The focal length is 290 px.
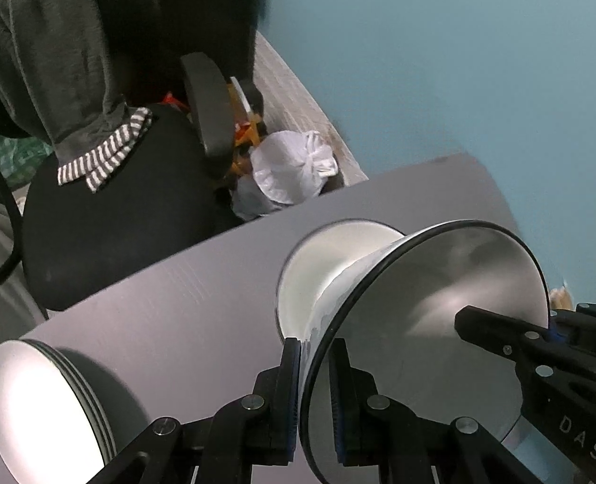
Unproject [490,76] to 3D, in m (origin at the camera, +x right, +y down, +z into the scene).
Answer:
(0.232, -0.215, 0.257)

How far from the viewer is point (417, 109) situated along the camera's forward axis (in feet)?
1.327

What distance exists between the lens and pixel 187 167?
20.14 inches

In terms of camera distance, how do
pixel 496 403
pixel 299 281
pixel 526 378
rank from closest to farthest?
pixel 526 378, pixel 496 403, pixel 299 281

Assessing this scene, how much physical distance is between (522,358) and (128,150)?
2.123ft

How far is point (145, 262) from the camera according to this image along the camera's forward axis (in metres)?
0.461

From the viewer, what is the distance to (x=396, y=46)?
0.369 metres

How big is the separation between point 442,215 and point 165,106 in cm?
59.1

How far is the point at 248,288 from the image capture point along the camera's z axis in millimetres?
246

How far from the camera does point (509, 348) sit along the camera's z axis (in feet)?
0.316

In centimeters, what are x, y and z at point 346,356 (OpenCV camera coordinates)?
(1.8, 4.3, 10.1)

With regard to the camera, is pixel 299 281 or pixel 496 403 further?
pixel 299 281

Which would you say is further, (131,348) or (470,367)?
(131,348)

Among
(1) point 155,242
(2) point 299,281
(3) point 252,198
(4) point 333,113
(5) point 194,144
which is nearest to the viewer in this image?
(2) point 299,281

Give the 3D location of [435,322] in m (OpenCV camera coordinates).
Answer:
(0.074, 0.042, 0.139)

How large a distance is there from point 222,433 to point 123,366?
207mm

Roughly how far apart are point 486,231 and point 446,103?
0.337 meters

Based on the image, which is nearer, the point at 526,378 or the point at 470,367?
the point at 526,378

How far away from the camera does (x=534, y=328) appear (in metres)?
0.095

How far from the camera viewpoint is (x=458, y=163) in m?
0.325

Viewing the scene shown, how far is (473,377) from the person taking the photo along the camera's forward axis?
12.5 centimetres

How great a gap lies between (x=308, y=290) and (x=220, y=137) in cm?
26.1

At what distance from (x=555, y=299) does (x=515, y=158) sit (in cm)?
18.7
